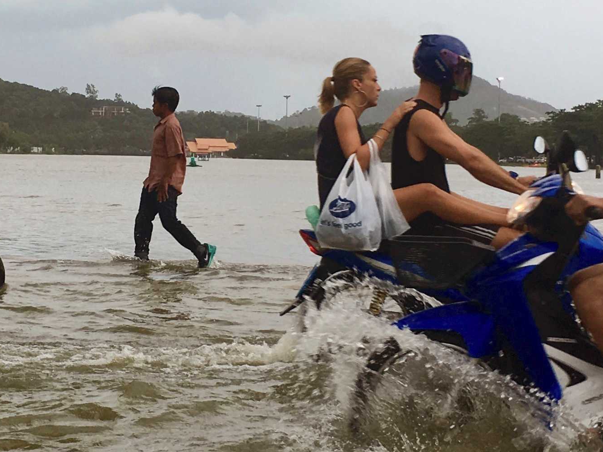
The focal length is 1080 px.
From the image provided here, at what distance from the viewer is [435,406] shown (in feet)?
17.8

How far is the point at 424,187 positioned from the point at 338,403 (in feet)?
4.46

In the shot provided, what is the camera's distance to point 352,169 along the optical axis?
17.3ft

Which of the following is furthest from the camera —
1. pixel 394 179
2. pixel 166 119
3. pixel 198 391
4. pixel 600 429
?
pixel 166 119

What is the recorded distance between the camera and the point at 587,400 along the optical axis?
4.67m

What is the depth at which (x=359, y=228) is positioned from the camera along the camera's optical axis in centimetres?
522

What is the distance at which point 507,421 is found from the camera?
5.27 meters

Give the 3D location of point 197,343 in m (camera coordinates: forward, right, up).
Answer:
(8.32, -0.79, -0.90)

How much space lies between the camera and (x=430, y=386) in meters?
5.33

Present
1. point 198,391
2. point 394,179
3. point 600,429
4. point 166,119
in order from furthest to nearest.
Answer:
point 166,119 > point 198,391 > point 394,179 > point 600,429

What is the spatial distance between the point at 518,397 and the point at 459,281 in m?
0.60

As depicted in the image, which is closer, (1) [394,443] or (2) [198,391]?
(1) [394,443]

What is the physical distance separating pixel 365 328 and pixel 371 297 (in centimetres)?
42

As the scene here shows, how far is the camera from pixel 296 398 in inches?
253

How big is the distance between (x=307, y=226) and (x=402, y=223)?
1599 centimetres

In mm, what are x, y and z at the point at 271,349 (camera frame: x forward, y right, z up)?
(7781, -213, -891)

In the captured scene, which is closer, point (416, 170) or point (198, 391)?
point (416, 170)

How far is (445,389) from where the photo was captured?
17.5 feet

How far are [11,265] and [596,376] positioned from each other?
1040cm

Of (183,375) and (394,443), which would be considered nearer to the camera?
(394,443)

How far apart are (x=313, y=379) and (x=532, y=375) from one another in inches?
94.5

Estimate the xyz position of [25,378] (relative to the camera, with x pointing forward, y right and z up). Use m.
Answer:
(6.64, -1.67, -0.92)

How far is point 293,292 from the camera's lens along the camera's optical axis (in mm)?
11778
